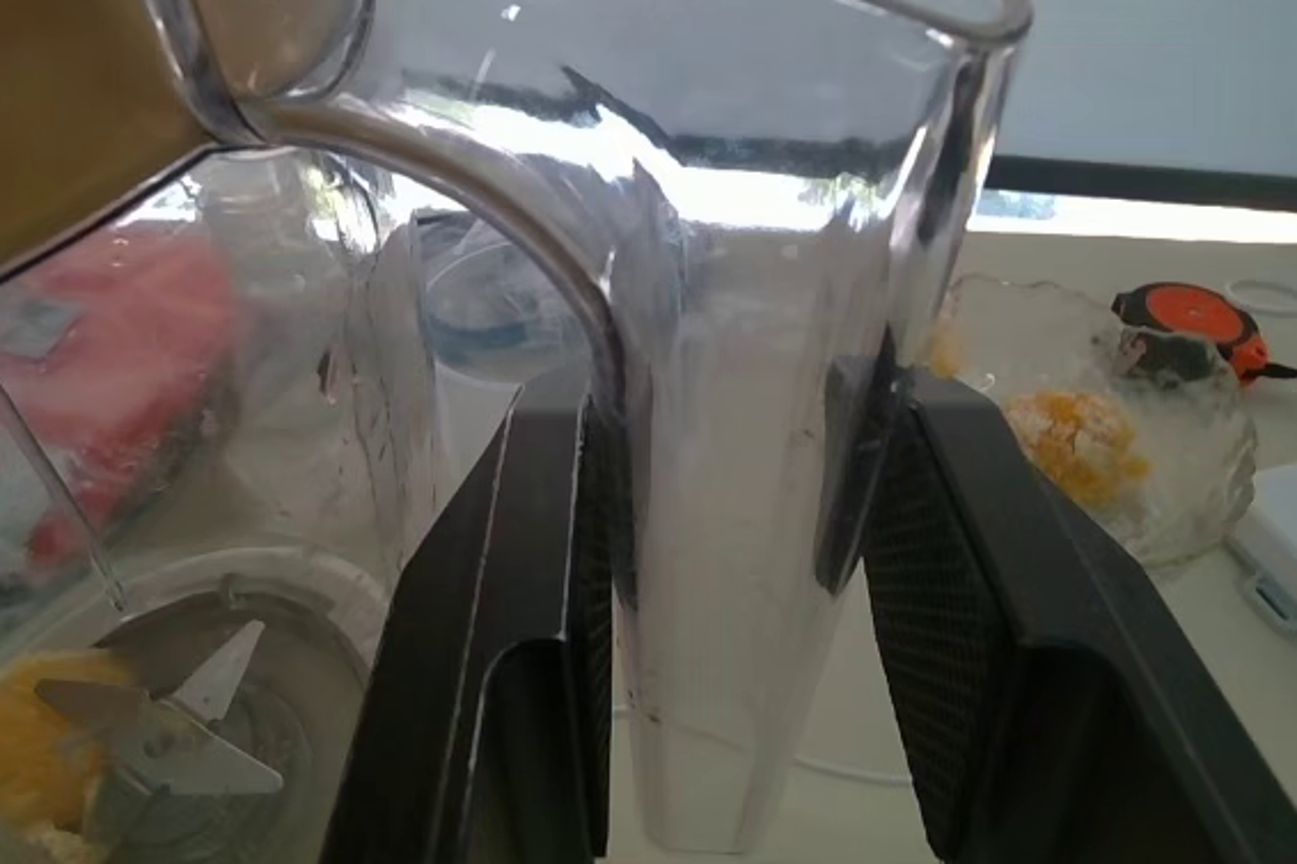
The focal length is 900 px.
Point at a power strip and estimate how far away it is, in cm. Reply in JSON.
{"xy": [1279, 537], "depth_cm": 35.1}
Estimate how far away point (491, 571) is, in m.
0.064
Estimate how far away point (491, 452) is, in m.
0.073
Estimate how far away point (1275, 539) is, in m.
0.350
